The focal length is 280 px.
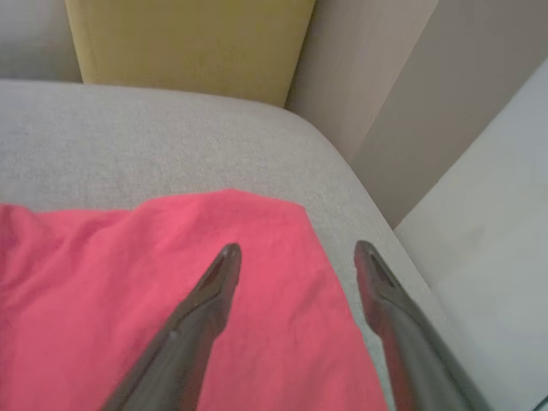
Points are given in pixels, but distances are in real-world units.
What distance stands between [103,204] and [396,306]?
191 millimetres

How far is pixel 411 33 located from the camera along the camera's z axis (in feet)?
0.97

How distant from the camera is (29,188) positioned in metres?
0.19

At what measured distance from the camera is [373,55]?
34.5 centimetres

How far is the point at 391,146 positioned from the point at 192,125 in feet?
0.91

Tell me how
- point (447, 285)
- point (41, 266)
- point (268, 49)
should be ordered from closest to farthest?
point (41, 266)
point (268, 49)
point (447, 285)

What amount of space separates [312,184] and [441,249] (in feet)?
1.35

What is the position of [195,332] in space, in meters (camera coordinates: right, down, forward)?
(-0.020, 0.032, 0.070)

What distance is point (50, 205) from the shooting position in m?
0.18

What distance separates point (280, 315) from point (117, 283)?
82mm

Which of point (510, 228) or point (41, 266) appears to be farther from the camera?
point (510, 228)

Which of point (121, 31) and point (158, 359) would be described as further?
point (121, 31)

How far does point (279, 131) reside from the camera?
0.34 metres

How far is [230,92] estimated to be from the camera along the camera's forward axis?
0.44 m

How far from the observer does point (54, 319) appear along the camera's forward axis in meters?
0.12

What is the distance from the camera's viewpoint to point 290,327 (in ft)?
0.47

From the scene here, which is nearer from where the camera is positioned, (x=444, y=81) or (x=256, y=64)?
(x=444, y=81)

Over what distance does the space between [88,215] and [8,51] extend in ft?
1.28

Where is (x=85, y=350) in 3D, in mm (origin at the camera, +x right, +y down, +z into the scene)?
(-75, 58, 110)

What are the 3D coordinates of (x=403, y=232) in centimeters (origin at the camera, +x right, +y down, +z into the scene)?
(29.5, 6.1, 61.8)

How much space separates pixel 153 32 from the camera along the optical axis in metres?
0.36

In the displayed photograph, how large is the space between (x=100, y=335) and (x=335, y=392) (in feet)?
0.35

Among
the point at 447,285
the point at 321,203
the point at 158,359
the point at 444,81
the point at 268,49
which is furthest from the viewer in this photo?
the point at 447,285
